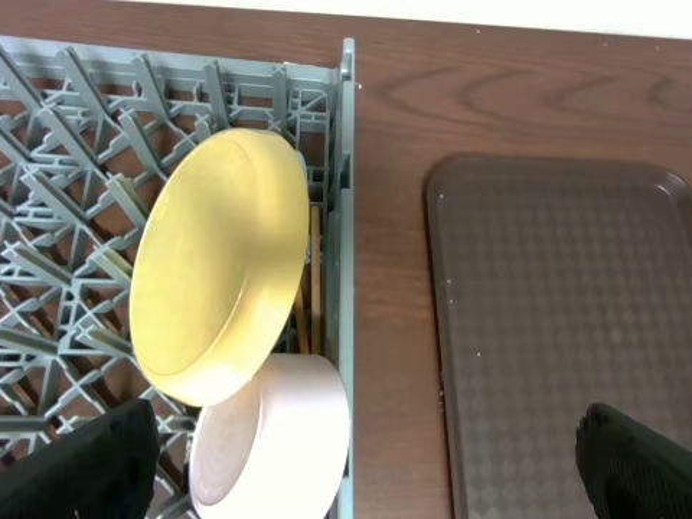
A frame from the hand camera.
With respect to the fingers, the yellow plate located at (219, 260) is located on the left.
To point right at the grey dish rack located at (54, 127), I need to shift 231 millimetres left and 10 millimetres up.
The remaining forward travel before the fingers are even with the grey dish rack is 276 millimetres.
The forward distance from the fingertips along the tool axis to the yellow plate is 169 millimetres.
